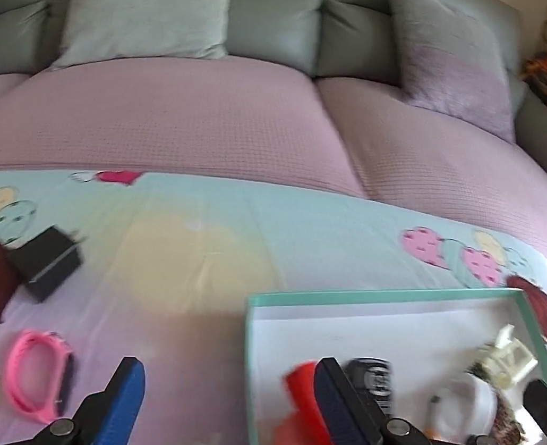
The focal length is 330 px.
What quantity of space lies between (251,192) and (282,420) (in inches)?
8.81

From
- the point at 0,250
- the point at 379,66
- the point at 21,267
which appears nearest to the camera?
the point at 21,267

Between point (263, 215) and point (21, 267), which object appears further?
point (263, 215)

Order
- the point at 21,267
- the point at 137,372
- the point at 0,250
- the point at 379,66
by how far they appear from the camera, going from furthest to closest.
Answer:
1. the point at 379,66
2. the point at 0,250
3. the point at 21,267
4. the point at 137,372

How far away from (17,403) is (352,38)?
957 mm

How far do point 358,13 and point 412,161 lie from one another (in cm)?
55.5

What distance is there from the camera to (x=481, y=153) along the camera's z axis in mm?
584

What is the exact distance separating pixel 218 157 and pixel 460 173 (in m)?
0.39

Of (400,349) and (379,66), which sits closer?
(400,349)

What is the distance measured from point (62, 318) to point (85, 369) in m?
0.04

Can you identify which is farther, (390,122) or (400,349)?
(390,122)

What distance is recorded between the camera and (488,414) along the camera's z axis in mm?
151

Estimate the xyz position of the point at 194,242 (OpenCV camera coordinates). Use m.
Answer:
(-0.066, 0.016, 0.267)

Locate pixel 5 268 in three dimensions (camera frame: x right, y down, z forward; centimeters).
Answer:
(-22.7, 2.9, 20.8)

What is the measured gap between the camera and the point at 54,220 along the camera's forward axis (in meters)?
0.26

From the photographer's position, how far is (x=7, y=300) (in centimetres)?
18.9

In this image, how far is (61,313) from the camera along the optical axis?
0.644 ft

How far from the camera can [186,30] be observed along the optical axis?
618 millimetres

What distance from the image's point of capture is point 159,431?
0.517 ft

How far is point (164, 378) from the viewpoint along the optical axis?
0.599ft

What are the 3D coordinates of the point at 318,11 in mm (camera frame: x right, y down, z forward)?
(147, -597, 779)

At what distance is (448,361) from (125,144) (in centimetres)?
42.4

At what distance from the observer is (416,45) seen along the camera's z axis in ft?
2.20
